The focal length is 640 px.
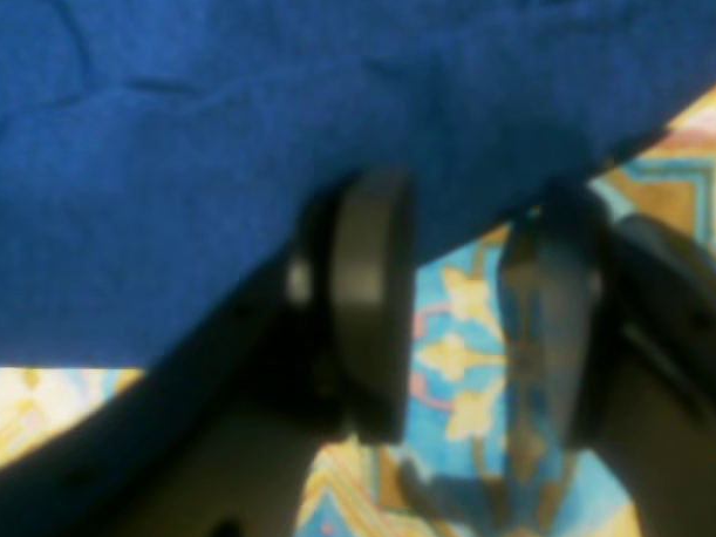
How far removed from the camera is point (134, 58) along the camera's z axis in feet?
0.729

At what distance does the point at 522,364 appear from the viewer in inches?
6.81

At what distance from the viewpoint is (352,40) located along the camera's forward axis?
0.186 m

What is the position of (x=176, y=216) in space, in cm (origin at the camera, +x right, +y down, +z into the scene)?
(-5.5, -1.7, 21.3)

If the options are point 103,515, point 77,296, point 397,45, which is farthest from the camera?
point 77,296

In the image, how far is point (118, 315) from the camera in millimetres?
224

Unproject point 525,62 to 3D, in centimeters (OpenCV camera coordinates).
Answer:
(4.3, -5.3, 16.0)

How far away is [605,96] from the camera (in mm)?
151

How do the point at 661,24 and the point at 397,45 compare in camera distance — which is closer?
the point at 661,24

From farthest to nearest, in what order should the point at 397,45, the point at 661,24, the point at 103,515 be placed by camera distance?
the point at 397,45, the point at 661,24, the point at 103,515

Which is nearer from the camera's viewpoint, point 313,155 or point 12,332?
point 313,155

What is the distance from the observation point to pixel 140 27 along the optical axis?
0.722 ft

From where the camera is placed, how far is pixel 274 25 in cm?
19.7

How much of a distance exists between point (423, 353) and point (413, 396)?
1.4 centimetres

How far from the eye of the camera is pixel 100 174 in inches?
8.77

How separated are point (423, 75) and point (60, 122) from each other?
5.06 inches

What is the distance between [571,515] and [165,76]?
0.181 meters

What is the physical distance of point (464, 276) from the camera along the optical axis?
6.96 inches

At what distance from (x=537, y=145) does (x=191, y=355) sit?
11.1 cm

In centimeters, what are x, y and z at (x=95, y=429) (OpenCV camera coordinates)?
(-2.5, 1.6, 6.9)

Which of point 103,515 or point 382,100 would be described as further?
point 382,100

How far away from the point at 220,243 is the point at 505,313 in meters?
0.091

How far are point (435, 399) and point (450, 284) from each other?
0.113 ft
